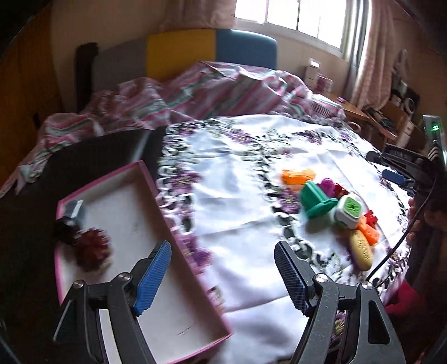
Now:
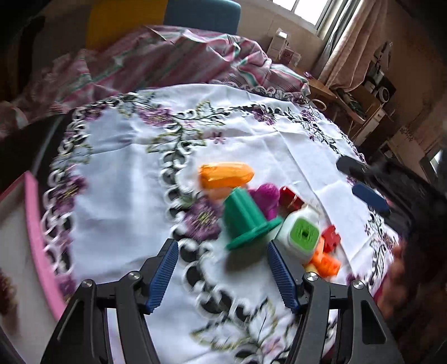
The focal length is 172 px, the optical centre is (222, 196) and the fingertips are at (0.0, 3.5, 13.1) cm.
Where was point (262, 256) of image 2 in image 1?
[327, 226]
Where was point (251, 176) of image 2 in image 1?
[314, 176]
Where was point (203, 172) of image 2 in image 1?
[284, 173]
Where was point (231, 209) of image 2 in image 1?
[305, 194]
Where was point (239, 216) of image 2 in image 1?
[313, 196]
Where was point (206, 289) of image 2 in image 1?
[296, 242]
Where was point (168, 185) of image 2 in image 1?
[262, 180]
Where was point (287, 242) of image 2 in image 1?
[342, 210]
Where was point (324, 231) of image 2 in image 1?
[365, 213]
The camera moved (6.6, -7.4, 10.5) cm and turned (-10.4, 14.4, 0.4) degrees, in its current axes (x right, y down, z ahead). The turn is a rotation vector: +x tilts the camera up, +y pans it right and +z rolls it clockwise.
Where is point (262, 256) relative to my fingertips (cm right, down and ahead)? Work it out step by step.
Match in image 1: (327, 226)
Lens distortion: large, but it mostly cancels out here
Corrected for the turn = (327, 226) rotated by (10.4, -14.4, -0.4) degrees = (274, 192)
Parallax in y = 192 - 256 = -64 px
Pixels from centre = 192 - 196 = -4 px
Depth = (focal length · move down - pixels from centre · move ahead) / parallax = (172 · (-7.4) - (-4) · 10.5) / (-64) = (-1272.8 - (-42)) / (-64) = -1230.8 / (-64) = 19.2 cm
Right of the camera ≈ 4.8 cm
Down from the camera ≈ 7.2 cm
From the fingertips = (right, down, depth) - fingertips = (4.8, 7.2, 19.2) - (0.0, 3.5, 13.1) = (4.8, 3.7, 6.1) cm
Would the fingertips close on that exact spot? no
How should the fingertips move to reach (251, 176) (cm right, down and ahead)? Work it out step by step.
Match in image 1: (314, 176)
Lens distortion: large, but it mostly cancels out here
Corrected for the turn = (314, 176) rotated by (10.4, -14.4, -0.4) degrees = (266, 146)
Parallax in y = 146 - 176 = -30 px
Pixels from centre = 146 - 196 = -50 px
Depth = (focal length · move down - pixels from centre · move ahead) / parallax = (172 · (-7.4) - (-50) · 10.5) / (-30) = (-1272.8 - (-525)) / (-30) = -747.8 / (-30) = 24.9 cm
Right of the camera = (x - centre x) · depth / focal length = (251 - 222) · 24.9 / 172 = 4.2 cm
Down from the camera = (y - centre y) · depth / focal length = (176 - 196) · 24.9 / 172 = -2.9 cm
From the fingertips = (right, down, depth) - fingertips = (4.2, -2.9, 24.9) - (0.0, 3.5, 13.1) = (4.2, -6.4, 11.8) cm
Would the fingertips close on that exact spot? no
